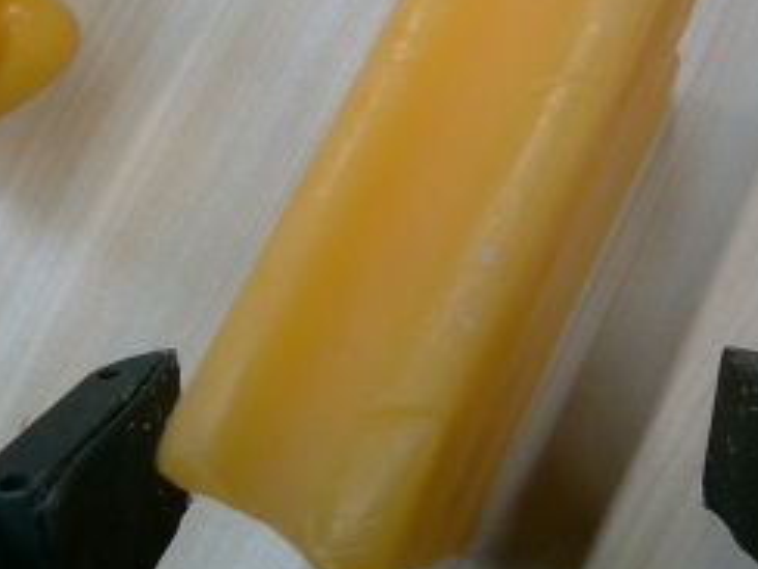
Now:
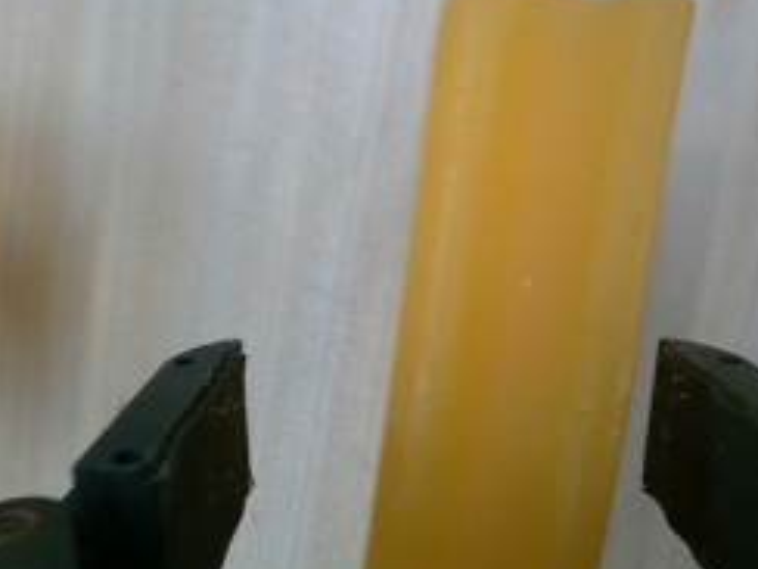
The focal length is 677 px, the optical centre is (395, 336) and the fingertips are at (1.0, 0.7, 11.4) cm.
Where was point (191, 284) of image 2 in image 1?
[229, 133]
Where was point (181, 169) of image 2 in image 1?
[262, 36]
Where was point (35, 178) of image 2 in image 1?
[134, 20]
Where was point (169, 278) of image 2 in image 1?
[212, 125]
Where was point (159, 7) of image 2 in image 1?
out of view
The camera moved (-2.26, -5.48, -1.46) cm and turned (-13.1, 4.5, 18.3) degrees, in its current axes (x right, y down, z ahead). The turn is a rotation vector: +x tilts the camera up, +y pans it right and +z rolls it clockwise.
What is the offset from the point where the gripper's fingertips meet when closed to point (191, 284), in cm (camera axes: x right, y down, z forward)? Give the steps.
Match in image 1: (229, 133)
Lens distortion: small
Without the rotation = (229, 133) rotated by (13.1, -4.5, -18.3) degrees = (64, 25)
Shift in y = 25 - 284 = -259 px
Pixels from centre = 25 - 336 = -311 px
Depth = (focal length * move down - pixels from centre * move ahead) / shift = (677 * (-5.48) - (-311) * (-1.46)) / (-259) = (-3709.96 - 454.06) / (-259) = -4164.02 / (-259) = 16.1 cm
Right of the camera = (x - centre x) * depth / focal length = (191 - 395) * 16.1 / 677 = -4.9 cm
Down from the camera = (y - centre y) * depth / focal length = (284 - 336) * 16.1 / 677 = -1.2 cm
From the fingertips = (right, down, depth) - fingertips = (-4.9, -1.2, 16.1) - (1.0, 0.7, 11.4) = (-5.9, -1.9, 4.7) cm
Would closing now pinch that exact spot? no
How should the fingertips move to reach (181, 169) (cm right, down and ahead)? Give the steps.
Match in image 1: (262, 36)
Lens distortion: small
Without the rotation = (262, 36) rotated by (13.1, -4.5, -18.3) degrees = (54, -103)
Shift in y = -103 - 169 = -272 px
Pixels from centre = -103 - 336 = -439 px
Depth = (focal length * move down - pixels from centre * move ahead) / shift = (677 * (-5.48) - (-439) * (-1.46)) / (-272) = (-3709.96 - 640.94) / (-272) = -4350.9 / (-272) = 16.0 cm
Right of the camera = (x - centre x) * depth / focal length = (181 - 395) * 16.0 / 677 = -5.1 cm
Down from the camera = (y - centre y) * depth / focal length = (169 - 336) * 16.0 / 677 = -3.9 cm
From the fingertips = (right, down, depth) - fingertips = (-5.1, -3.9, 16.0) - (1.0, 0.7, 11.4) = (-6.1, -4.6, 4.6) cm
Would closing now pinch that exact spot? no
